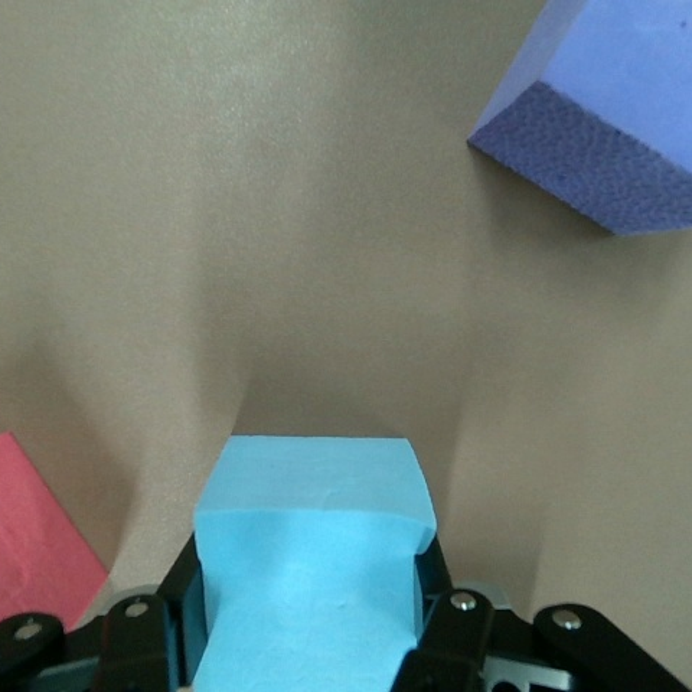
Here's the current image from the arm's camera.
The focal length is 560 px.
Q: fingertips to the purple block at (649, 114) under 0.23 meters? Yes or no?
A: yes
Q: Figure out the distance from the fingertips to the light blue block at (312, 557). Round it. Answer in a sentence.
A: Distance from the claw tips to the light blue block at (312, 557) is estimated at 0.04 meters.
